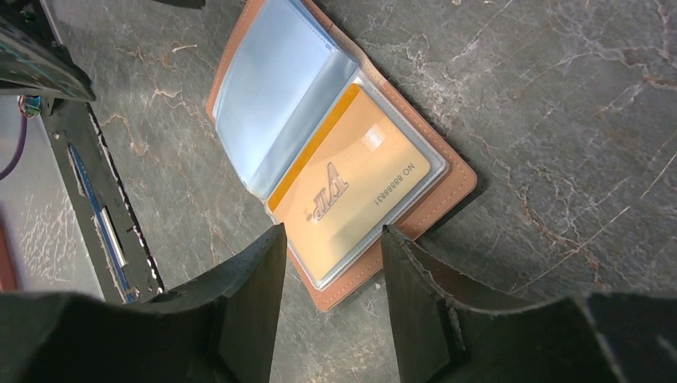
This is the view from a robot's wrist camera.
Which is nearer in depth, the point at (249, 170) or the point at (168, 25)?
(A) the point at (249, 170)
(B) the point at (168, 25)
A
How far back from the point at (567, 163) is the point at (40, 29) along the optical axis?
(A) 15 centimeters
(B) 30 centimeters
B
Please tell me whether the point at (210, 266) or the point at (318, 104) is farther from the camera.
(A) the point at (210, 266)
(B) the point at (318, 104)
A
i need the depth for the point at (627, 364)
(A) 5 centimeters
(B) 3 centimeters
B
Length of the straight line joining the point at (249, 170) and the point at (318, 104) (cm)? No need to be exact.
6 centimeters
